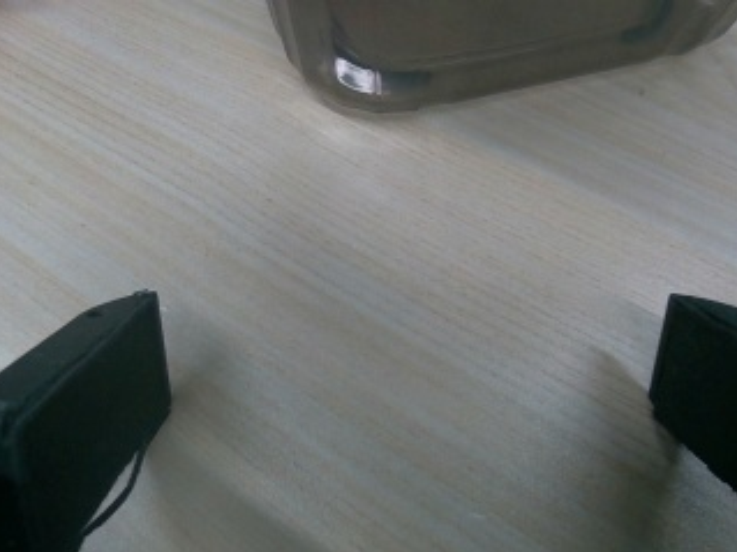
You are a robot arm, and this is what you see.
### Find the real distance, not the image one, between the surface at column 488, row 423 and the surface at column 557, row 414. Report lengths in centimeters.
1.4 centimeters

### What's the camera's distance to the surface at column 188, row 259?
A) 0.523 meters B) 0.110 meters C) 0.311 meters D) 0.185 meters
B) 0.110 meters

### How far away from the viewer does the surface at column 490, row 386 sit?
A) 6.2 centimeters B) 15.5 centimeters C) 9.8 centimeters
C) 9.8 centimeters

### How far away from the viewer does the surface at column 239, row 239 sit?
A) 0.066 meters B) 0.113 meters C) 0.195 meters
B) 0.113 meters

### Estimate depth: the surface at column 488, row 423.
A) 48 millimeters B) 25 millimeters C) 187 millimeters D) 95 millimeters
D) 95 millimeters

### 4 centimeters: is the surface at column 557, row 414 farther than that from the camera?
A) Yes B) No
A) Yes

